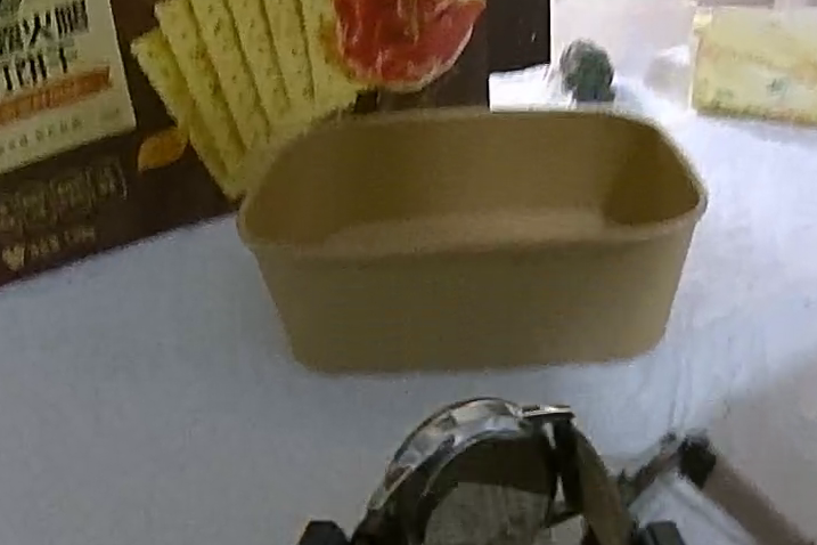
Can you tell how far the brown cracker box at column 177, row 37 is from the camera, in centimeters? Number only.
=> 28.9
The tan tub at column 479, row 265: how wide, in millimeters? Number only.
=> 146
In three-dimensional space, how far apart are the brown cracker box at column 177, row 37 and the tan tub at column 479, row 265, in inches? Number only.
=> 8.1
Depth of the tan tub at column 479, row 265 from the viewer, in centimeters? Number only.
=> 21.6
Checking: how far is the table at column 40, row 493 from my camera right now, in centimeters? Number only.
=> 20.8
